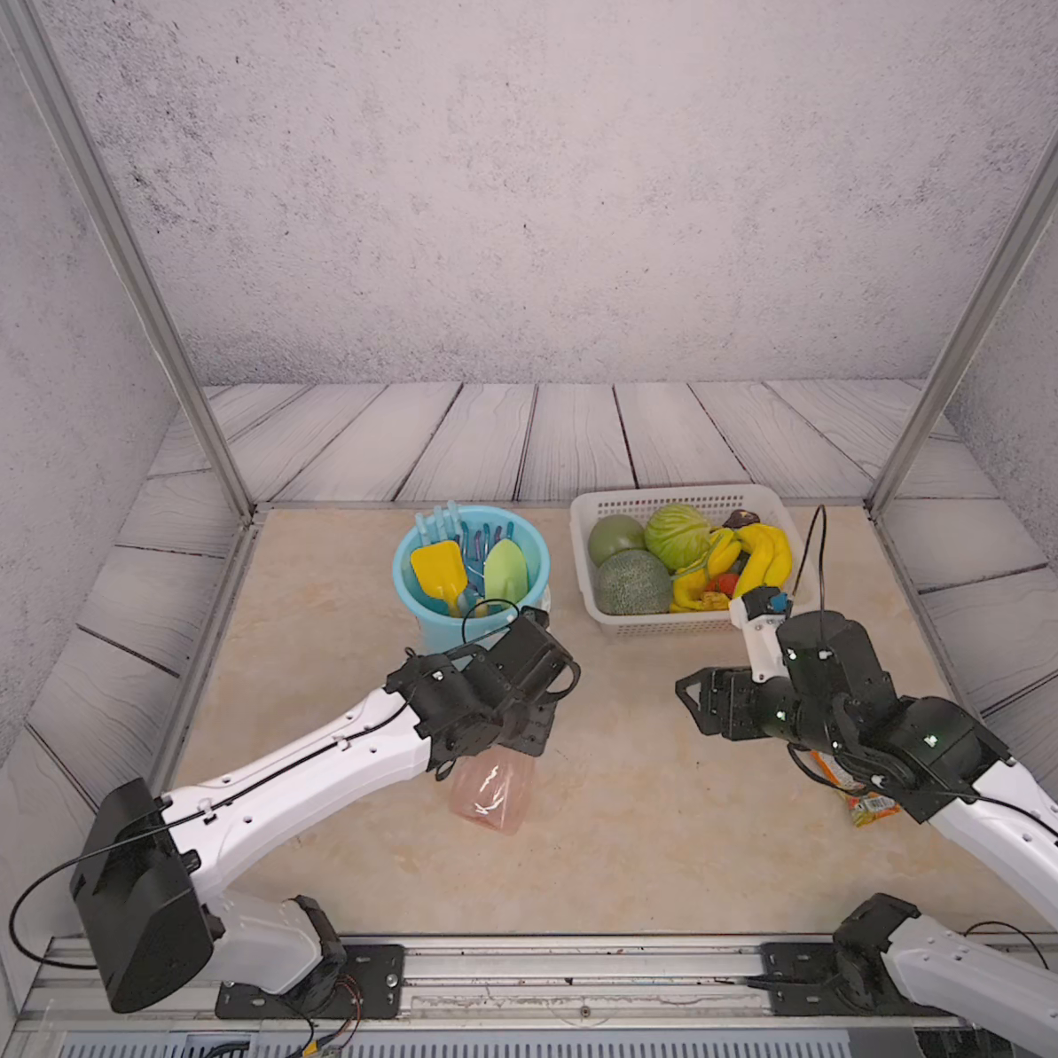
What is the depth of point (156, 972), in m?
0.415
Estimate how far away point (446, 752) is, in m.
0.531
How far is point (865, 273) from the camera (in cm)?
94.5
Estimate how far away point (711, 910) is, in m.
0.801
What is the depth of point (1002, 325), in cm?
95.3
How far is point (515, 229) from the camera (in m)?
0.904
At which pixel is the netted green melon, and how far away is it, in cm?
(629, 581), 97.3 cm
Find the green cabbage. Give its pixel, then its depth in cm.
(677, 536), 100.7 cm
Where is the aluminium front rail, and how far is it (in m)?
(600, 983), 0.757 m
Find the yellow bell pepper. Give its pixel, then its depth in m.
(691, 591), 1.040 m
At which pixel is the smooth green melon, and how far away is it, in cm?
(610, 534), 109.0 cm
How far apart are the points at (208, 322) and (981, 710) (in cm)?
128.9
